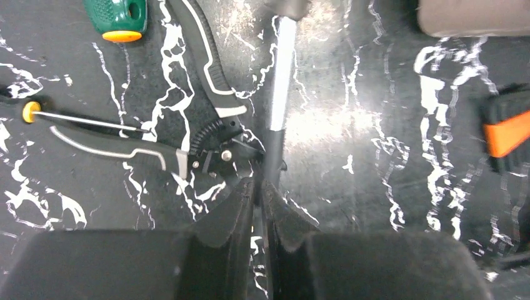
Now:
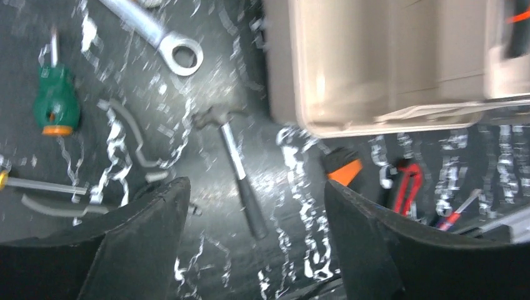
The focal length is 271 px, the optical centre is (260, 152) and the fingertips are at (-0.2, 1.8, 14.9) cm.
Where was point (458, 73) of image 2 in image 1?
out of view
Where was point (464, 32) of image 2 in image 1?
out of view
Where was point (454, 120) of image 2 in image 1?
out of view
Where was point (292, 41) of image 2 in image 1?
out of view
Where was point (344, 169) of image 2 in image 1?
[515, 122]
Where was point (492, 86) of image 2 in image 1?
out of view
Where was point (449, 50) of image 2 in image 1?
out of view
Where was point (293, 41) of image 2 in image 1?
out of view
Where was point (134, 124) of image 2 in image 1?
[202, 25]
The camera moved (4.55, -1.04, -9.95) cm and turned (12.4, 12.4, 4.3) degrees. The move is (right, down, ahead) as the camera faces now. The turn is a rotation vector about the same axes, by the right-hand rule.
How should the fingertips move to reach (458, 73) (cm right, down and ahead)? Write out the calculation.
Match in image 1: out of view, so can't triangulate
Estimated depth ≈ 23.0 cm
Right of the camera ≈ 17.1 cm
Down from the camera ≈ -6.8 cm
Offset = (right, down, depth) - fingertips = (17.1, -6.8, 23.0) - (-0.2, 1.8, 14.9) = (17.3, -8.6, 8.1) cm
Is that point where the fingertips would close? no
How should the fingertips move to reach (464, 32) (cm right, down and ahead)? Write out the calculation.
Match in image 1: out of view, so can't triangulate
Estimated depth ≈ 22.1 cm
Right of the camera ≈ 16.9 cm
Down from the camera ≈ -10.0 cm
Offset = (right, down, depth) - fingertips = (16.9, -10.0, 22.1) - (-0.2, 1.8, 14.9) = (17.1, -11.8, 7.2) cm
Is that point where the fingertips would close? no
